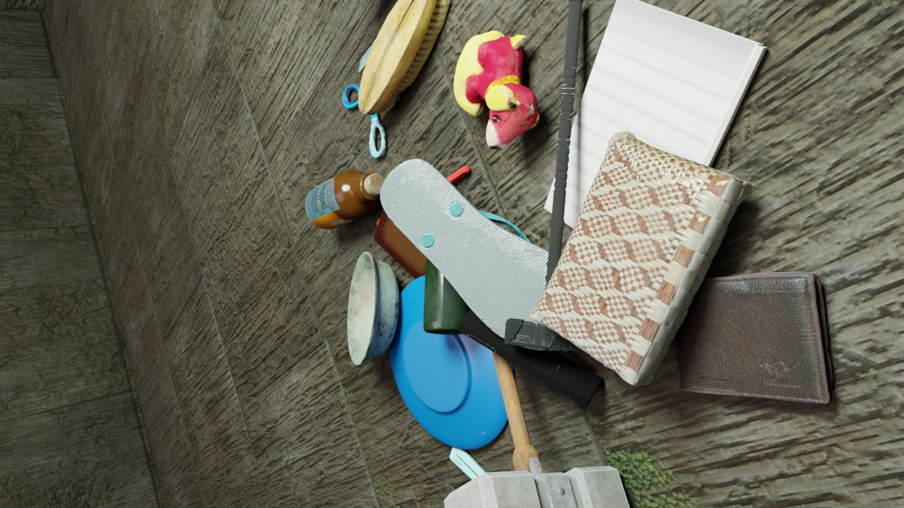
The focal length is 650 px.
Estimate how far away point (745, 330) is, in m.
0.490
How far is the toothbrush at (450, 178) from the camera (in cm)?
82.7
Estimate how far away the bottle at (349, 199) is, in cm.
90.5
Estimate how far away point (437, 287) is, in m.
0.726
